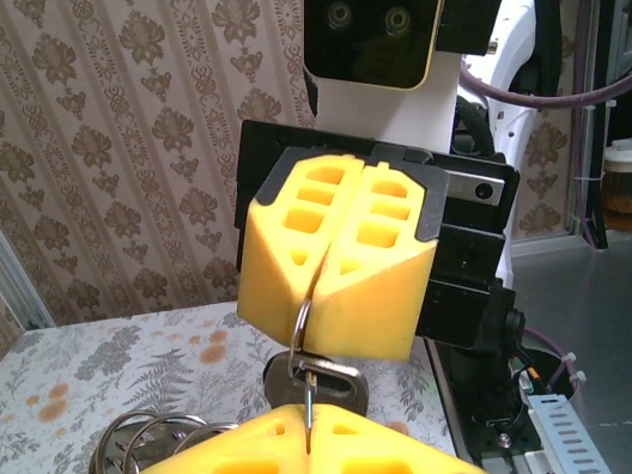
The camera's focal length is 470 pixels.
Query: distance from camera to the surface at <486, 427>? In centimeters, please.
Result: 48.7
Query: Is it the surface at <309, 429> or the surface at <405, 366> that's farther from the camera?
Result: surface at <405, 366>
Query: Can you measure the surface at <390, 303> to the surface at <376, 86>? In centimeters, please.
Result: 8.6
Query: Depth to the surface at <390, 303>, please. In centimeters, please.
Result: 10.8
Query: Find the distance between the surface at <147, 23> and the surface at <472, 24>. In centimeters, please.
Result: 63.9
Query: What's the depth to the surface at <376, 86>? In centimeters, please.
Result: 16.2
